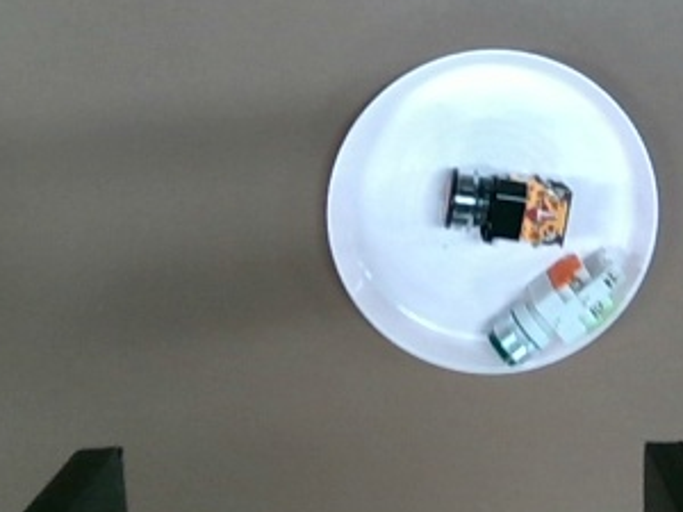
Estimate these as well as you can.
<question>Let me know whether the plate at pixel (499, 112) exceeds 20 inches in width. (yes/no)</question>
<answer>no</answer>
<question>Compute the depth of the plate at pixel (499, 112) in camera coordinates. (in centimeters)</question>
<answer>50.2</answer>
